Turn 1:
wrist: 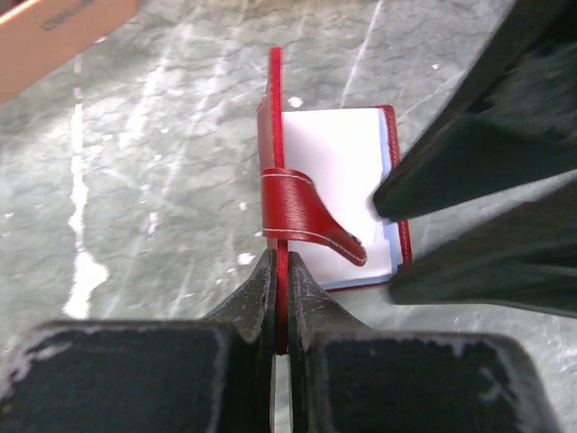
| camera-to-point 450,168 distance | 10.6cm |
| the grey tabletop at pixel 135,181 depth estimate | 18.6cm |
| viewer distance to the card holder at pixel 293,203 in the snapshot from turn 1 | 10.5cm |
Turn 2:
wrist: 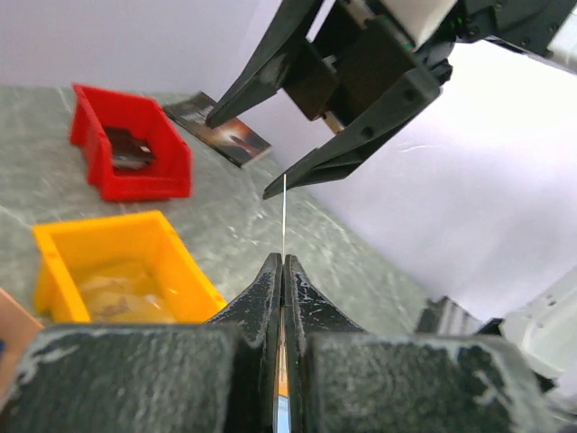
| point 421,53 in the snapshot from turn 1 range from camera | 22.5cm |
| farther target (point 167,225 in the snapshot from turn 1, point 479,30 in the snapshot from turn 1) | point 479,30 in the snapshot from turn 1 |
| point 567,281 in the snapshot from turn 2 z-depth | 36.2cm |
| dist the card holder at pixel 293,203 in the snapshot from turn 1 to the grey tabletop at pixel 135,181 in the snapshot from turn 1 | 11.7cm |
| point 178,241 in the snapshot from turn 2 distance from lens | 36.2cm |
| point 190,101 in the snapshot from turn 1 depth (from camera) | 19.4cm |
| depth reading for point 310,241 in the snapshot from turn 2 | 63.2cm |
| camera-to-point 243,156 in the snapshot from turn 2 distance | 72.6cm |
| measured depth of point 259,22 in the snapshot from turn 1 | 20.5cm |
